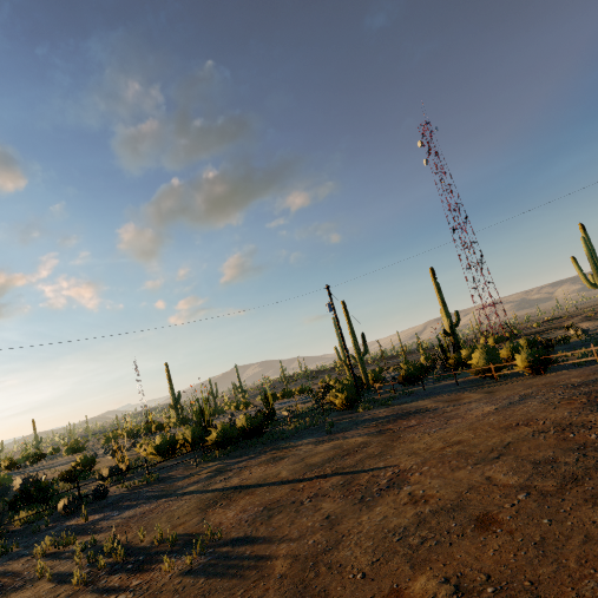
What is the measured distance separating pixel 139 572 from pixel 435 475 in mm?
6123

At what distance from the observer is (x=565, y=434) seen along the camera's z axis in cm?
761

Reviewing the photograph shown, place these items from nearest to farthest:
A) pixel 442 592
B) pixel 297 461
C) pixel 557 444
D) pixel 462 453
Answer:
pixel 442 592, pixel 557 444, pixel 462 453, pixel 297 461

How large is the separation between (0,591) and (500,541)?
1040 centimetres

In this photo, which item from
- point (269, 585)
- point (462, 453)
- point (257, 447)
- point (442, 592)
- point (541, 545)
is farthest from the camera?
point (257, 447)

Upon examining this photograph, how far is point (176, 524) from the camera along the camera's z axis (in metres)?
9.64

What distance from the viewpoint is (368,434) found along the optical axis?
14.3 meters

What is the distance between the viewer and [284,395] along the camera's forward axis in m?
65.2

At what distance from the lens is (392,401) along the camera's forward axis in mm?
22521

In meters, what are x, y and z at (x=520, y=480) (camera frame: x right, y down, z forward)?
(3.80, 3.14, 6.07)

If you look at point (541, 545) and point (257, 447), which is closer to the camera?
point (541, 545)

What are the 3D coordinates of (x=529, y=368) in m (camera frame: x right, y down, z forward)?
(11.67, 3.64, 18.25)

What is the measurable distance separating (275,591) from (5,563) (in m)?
9.79

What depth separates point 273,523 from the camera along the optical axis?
7686mm

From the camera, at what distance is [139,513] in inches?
465

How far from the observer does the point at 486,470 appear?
22.8ft

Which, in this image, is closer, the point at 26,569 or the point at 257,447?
the point at 26,569

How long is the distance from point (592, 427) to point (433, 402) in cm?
1069

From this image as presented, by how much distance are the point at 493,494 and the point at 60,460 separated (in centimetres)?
6524

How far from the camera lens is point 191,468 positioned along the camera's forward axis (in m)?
17.8

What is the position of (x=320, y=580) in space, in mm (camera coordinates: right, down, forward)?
(305, 3934, 5013)

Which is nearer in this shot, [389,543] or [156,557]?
[389,543]

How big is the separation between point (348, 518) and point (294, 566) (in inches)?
60.8
